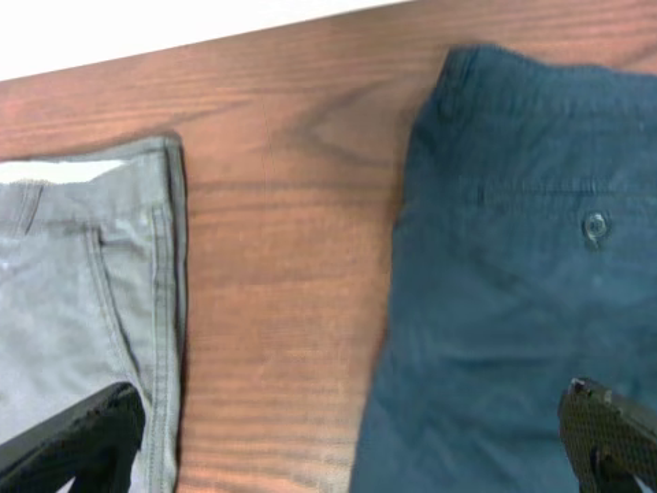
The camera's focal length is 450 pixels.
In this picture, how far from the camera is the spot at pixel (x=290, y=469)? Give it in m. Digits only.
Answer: 0.298
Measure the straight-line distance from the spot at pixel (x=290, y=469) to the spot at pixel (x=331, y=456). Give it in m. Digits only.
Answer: 0.029
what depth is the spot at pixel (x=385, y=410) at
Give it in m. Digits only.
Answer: 0.293
